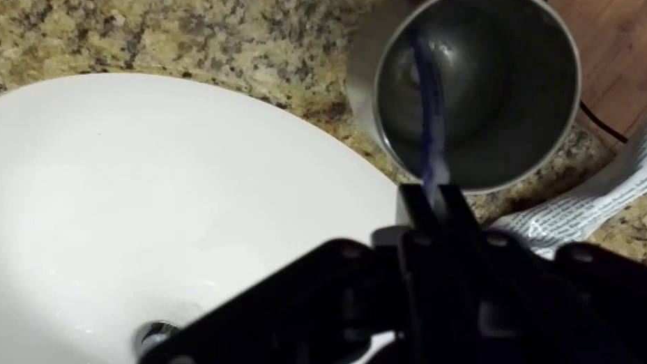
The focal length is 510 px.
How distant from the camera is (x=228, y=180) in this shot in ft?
1.071

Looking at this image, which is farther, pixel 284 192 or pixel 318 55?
pixel 284 192

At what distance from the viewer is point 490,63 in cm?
24.6

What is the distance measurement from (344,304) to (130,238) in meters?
0.261

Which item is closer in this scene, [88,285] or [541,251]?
[541,251]

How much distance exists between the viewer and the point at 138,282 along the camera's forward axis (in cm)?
35.6

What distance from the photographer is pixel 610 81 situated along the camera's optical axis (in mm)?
1217

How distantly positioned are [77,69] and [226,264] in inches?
5.97

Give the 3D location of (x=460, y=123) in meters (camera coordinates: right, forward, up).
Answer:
(0.072, 0.264, 0.031)

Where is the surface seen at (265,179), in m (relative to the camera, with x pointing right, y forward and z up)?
(-0.037, 0.326, 0.002)

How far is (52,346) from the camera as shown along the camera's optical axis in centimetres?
37.7

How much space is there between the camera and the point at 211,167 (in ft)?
1.062

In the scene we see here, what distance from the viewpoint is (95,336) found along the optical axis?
1.238 ft

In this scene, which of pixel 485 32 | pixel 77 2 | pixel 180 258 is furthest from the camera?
pixel 180 258

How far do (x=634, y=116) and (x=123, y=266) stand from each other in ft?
4.243

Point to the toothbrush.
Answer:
(430, 109)

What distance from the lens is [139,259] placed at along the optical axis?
13.75 inches

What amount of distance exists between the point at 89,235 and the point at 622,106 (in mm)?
1285
